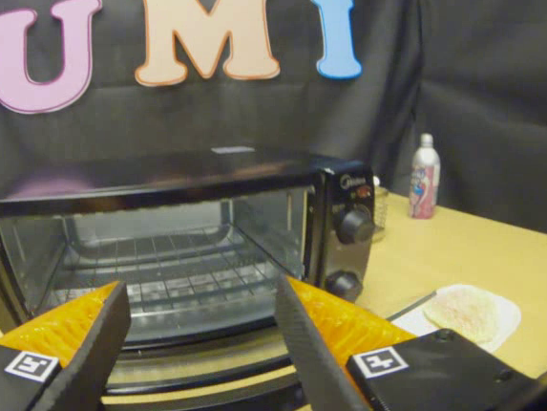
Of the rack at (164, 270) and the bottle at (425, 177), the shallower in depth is the rack.
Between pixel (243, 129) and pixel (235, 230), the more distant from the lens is pixel (243, 129).
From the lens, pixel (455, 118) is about 85.3 centimetres away.
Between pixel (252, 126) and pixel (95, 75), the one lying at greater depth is pixel (252, 126).
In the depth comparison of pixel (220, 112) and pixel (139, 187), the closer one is pixel (139, 187).
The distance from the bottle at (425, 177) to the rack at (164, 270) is 52.7 centimetres.
